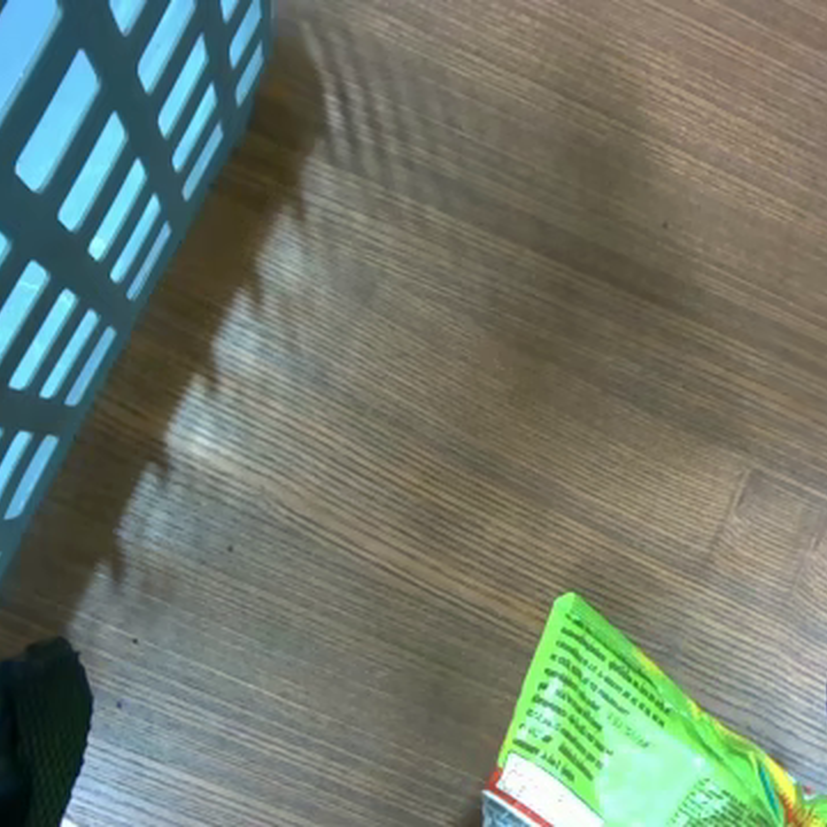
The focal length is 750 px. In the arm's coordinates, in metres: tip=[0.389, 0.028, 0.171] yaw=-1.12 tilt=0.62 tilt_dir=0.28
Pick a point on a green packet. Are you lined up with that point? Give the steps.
Green packet: pixel (616, 756)
Spot straight below the gripper: (403, 584)
Error right in the picture ≈ 0.072 m
Error up in the picture ≈ -0.056 m
Picture right, in the arm's axes = (cos(yaw), sin(yaw)) = (cos(-1.12), sin(-1.12)) = (0.436, -0.900)
Picture up, in the arm's axes = (-sin(yaw), cos(yaw)) = (0.900, 0.436)
Move = error right · picture right + error up · picture up = 0.072 · (0.436, -0.900) + (-0.056) · (0.900, 0.436) = (-0.019, -0.089) m
New position = tip + move = (0.389, 0.028) + (-0.019, -0.089) = (0.370, -0.061) m
Distance to move = √((-0.019)² + (-0.089)²) = 0.091 m
Lined up (within 0.02 m)? 0.091 ≥ 0.02, so no
